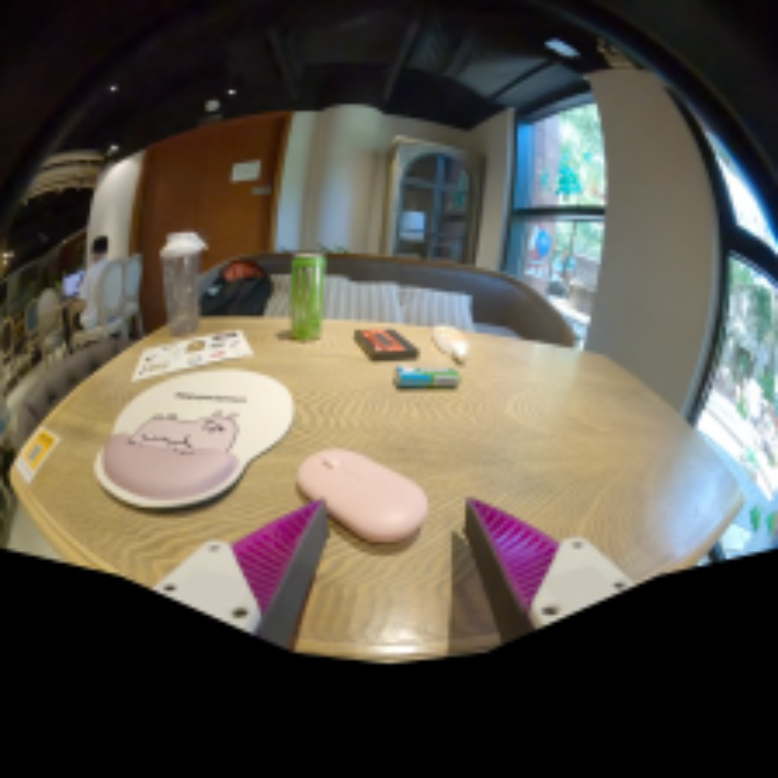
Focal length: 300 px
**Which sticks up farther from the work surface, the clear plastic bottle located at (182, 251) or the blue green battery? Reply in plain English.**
It's the clear plastic bottle.

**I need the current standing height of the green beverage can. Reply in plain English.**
Its top is 0.148 m up.

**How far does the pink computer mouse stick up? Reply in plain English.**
I'd say 0.024 m.

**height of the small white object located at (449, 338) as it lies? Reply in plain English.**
It's 0.022 m tall.

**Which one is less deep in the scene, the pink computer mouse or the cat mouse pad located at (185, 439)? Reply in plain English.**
The pink computer mouse is closest.

